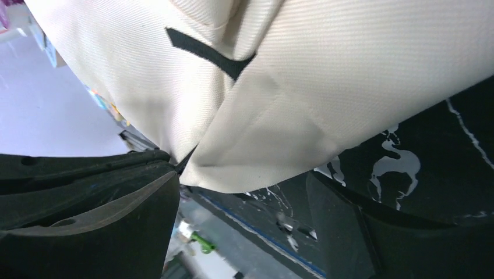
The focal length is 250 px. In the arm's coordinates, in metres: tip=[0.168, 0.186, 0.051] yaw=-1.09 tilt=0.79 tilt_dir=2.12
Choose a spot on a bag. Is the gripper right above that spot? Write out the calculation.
Bag: at (326, 87)
Going straight down, the gripper lands at: (234, 171)
Error right in the image ~ 0.035 m
Error up in the image ~ 0.082 m
Image right, in the arm's axes = (cos(yaw), sin(yaw)) = (cos(-1.09), sin(-1.09)) = (0.462, -0.887)
Image up, in the arm's axes = (-sin(yaw), cos(yaw)) = (0.887, 0.462)
Move = error right * image right + error up * image up = 0.035 * (0.462, -0.887) + 0.082 * (0.887, 0.462) = (0.089, 0.007) m
Goal = tip + move = (0.168, 0.186) + (0.089, 0.007) = (0.257, 0.193) m
Distance to move = sqrt(0.089**2 + 0.007**2) = 0.089 m
Lined up (within 0.02 m)? 0.089 >= 0.02, so no
